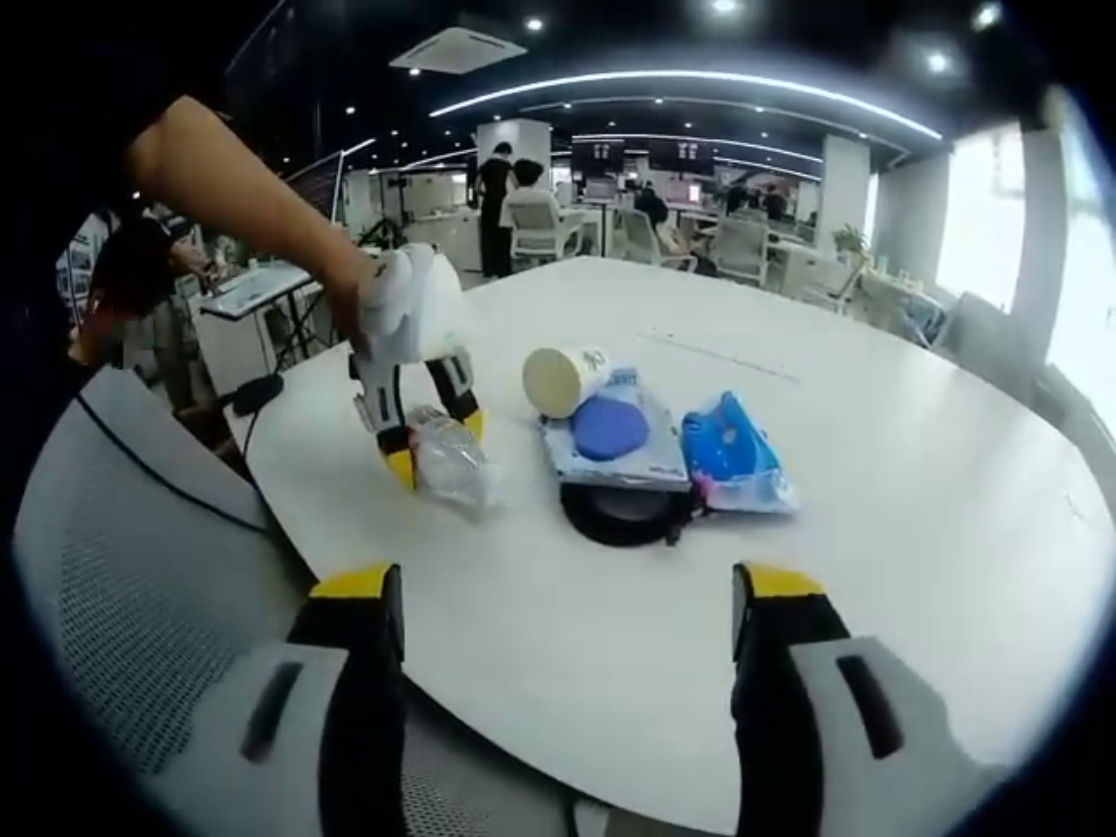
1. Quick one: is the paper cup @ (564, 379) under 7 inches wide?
yes
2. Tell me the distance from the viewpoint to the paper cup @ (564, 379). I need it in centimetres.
That's 35.2 centimetres.
